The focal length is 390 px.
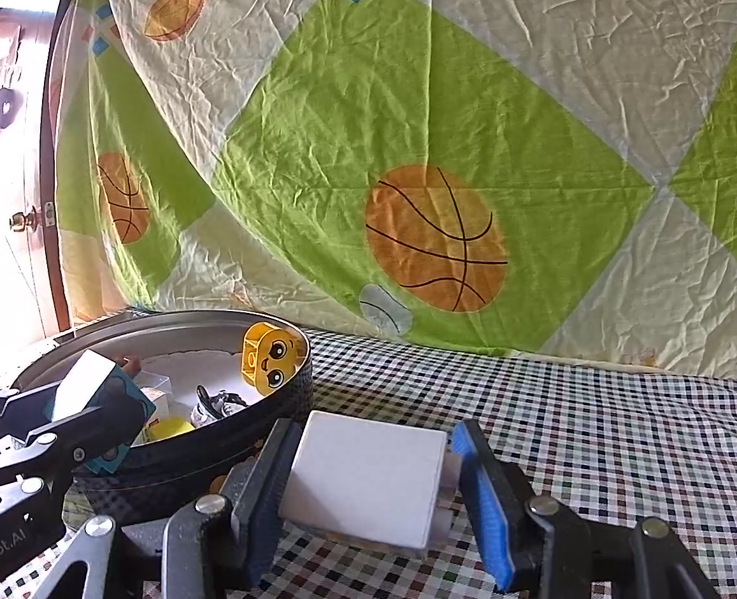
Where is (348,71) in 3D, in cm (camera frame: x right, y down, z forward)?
(-2.3, -25.3, 38.1)

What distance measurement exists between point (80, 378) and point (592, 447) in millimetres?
338

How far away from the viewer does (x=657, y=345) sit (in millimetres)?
349

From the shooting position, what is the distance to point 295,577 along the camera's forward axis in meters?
0.163

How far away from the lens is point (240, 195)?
482 millimetres

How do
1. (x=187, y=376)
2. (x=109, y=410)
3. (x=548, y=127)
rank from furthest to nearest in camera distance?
(x=187, y=376)
(x=548, y=127)
(x=109, y=410)

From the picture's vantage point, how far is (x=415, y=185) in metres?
0.396

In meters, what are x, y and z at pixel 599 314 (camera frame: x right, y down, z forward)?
(0.249, 0.012, 0.369)

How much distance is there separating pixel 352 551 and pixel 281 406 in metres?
0.097

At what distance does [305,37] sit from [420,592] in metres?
0.521

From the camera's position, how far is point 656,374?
34.9cm

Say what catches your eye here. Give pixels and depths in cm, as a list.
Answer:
- white box [367,485]: 8.6 cm
- checkered desk [657,463]: 22.5 cm

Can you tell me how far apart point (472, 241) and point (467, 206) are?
0.123 feet

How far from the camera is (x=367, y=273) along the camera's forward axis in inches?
17.93

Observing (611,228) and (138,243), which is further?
(138,243)

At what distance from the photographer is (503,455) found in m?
0.263

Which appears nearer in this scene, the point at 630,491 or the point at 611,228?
the point at 630,491

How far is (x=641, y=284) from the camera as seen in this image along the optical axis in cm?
33.9
